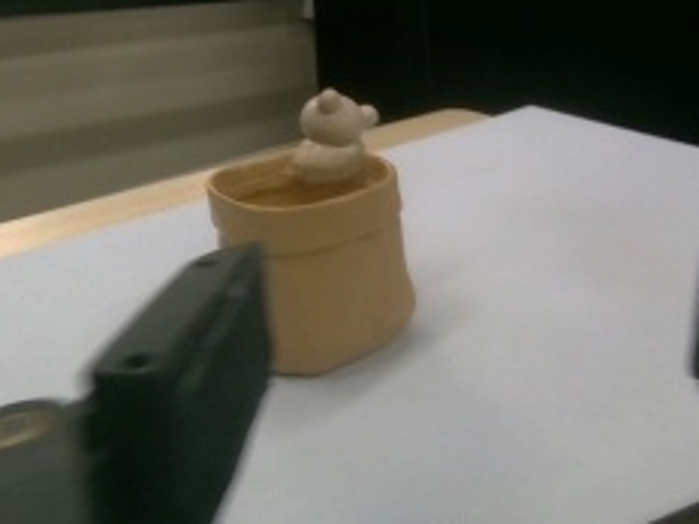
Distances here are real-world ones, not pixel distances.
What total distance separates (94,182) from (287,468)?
1.44 meters

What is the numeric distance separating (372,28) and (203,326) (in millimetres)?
1447

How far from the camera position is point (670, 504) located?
21.0 centimetres

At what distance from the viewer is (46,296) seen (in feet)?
1.12

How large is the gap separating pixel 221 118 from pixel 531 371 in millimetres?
1505

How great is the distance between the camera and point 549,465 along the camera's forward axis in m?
0.23

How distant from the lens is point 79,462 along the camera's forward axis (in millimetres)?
63

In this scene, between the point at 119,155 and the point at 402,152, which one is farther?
the point at 119,155

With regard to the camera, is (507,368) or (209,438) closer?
(209,438)

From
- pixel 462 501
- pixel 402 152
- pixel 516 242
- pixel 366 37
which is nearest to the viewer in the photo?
pixel 462 501

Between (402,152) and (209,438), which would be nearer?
(209,438)

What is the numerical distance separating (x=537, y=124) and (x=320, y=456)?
1.469 ft

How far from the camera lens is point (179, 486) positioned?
7.0 cm

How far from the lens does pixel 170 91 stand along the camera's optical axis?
1.56m

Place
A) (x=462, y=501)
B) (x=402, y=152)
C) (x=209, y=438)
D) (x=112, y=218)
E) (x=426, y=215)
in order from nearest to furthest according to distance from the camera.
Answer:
(x=209, y=438) → (x=462, y=501) → (x=426, y=215) → (x=112, y=218) → (x=402, y=152)

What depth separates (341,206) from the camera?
0.25 m

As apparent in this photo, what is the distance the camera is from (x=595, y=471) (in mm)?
224

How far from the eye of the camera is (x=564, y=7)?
1144mm

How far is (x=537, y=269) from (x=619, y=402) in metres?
0.11

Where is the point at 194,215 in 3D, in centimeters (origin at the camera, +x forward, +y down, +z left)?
(42.4, -3.0, 9.6)

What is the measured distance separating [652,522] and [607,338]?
0.388 ft

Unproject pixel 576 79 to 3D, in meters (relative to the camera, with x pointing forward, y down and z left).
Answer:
(1.161, -0.337, -0.421)

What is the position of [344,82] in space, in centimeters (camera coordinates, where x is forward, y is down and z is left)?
(145.8, -40.0, 0.7)
